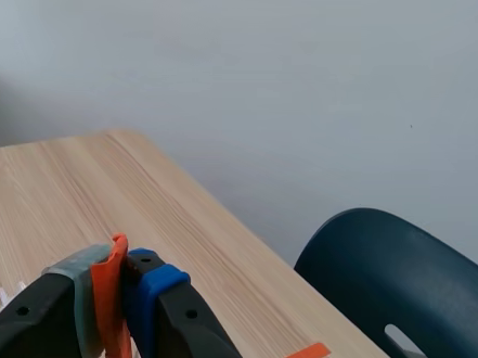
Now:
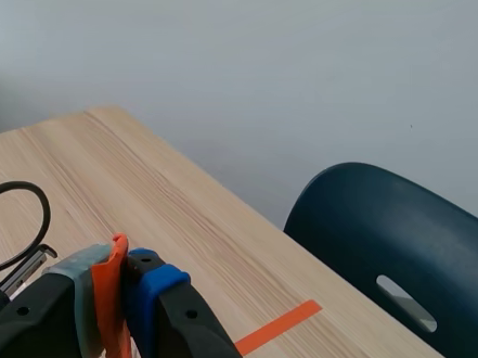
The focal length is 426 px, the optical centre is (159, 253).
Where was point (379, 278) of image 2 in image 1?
[388, 327]
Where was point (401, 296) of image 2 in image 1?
[410, 350]
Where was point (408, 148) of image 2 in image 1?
[422, 200]
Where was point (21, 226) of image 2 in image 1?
[31, 238]
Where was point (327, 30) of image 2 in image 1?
[352, 79]
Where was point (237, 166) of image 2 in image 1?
[250, 201]
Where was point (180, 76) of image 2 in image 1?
[202, 108]
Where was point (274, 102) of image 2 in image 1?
[293, 143]
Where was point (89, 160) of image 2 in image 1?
[105, 180]
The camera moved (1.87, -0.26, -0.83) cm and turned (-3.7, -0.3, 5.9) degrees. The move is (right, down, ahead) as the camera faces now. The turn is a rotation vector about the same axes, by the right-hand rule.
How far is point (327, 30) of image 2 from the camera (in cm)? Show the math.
Same point in image 1: (352, 79)
Lens distortion: small
Corrected for the turn = (352, 79) rotated by (3.7, 0.3, -5.9) degrees = (340, 26)
Parallax in x = 340 - 327 = 13 px
Pixels from centre = 340 - 159 = 181 px
Depth = (focal length * move right - pixels from centre * move ahead) / parallax = (426 * 1.87 - 181 * (-0.83)) / 13 = (796.62 - (-150.23)) / 13 = 946.85 / 13 = 72.8 cm
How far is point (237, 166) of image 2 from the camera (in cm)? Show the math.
Same point in image 1: (250, 201)
Lens distortion: small
Corrected for the turn = (250, 201) rotated by (3.7, 0.3, -5.9) degrees = (246, 163)
Parallax in x = 246 - 237 = 9 px, too small to triangulate
Estimated depth ≈ 100.6 cm
